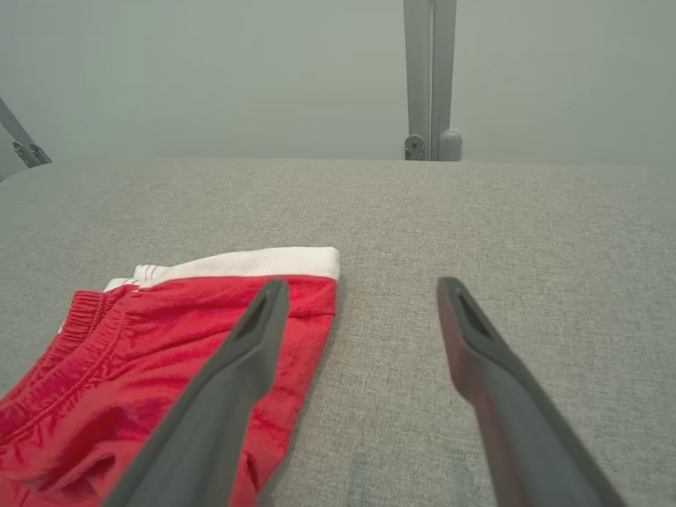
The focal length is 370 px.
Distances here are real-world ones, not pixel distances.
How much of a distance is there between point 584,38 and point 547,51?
0.044 meters

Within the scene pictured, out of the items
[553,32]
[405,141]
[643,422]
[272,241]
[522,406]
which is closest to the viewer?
[522,406]

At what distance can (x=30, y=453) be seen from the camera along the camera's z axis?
0.172 m

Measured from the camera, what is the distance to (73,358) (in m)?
0.205

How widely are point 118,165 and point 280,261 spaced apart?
1.086 feet

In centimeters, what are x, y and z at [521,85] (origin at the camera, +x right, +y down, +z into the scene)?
(26.6, -24.4, 53.4)

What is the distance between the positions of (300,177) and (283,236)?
0.091m

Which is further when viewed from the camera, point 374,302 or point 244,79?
point 244,79

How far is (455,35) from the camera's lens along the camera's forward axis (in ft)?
1.708

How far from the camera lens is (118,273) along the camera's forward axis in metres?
0.307

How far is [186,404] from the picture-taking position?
0.070m

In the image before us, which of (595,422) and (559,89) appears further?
(559,89)

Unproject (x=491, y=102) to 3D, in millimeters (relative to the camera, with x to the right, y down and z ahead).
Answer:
(234, -229, 564)

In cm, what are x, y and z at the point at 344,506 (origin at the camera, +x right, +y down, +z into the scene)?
(0.3, 12.0, 17.2)

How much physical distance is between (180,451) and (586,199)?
329 millimetres

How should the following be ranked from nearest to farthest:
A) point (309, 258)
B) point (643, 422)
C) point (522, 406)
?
1. point (522, 406)
2. point (643, 422)
3. point (309, 258)

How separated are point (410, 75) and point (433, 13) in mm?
86

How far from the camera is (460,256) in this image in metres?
0.264

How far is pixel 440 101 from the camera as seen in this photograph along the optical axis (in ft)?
1.916

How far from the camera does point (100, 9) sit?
623 mm

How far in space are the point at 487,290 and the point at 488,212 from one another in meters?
0.082

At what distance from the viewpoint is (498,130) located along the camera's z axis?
1.931 ft

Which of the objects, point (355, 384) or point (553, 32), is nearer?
point (355, 384)
